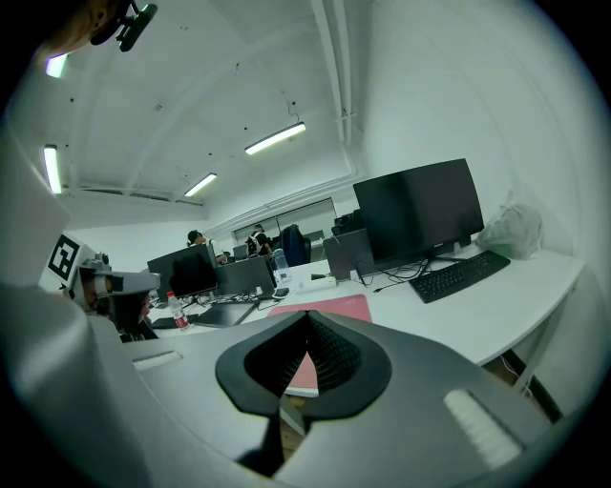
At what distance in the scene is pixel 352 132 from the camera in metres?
2.71

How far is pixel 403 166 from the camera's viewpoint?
1.45 meters

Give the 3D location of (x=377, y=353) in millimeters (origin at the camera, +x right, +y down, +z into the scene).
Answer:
(29, 46, 46)

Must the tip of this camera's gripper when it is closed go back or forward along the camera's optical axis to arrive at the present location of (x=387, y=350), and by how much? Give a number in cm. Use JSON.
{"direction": "back", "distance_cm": 6.1}

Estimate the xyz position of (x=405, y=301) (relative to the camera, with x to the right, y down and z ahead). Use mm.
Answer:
(341, 210, 419)

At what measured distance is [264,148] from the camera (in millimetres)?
3080

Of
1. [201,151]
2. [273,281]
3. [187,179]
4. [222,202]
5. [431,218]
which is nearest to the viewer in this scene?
[431,218]

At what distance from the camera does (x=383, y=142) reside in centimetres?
172.5

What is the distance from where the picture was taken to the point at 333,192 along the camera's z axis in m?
3.67

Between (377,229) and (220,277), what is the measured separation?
1.12 metres

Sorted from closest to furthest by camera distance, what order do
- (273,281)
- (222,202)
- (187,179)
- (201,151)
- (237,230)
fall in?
(273,281) → (201,151) → (187,179) → (222,202) → (237,230)

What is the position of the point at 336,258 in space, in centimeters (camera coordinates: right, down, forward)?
(15.8, 9.3, 74.6)

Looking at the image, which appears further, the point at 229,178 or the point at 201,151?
the point at 229,178

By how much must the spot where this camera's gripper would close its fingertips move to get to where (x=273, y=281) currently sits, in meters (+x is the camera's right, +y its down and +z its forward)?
(-0.208, 0.211, 0.798)

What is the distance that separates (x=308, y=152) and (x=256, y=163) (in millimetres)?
1466

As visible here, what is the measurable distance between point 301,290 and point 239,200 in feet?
13.73

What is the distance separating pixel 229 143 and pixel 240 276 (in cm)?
317.5

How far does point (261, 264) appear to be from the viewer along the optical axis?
0.88m

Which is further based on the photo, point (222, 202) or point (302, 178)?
point (222, 202)

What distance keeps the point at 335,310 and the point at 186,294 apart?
3.683 feet

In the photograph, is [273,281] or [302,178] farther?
[302,178]

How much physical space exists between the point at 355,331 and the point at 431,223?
26.72 inches

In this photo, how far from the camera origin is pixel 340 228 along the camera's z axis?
2.84 meters

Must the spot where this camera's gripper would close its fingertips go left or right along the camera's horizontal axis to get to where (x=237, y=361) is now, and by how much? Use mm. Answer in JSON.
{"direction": "left", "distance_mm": 19}

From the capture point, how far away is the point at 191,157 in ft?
8.27

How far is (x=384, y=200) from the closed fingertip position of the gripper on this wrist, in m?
0.59

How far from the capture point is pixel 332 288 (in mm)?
721
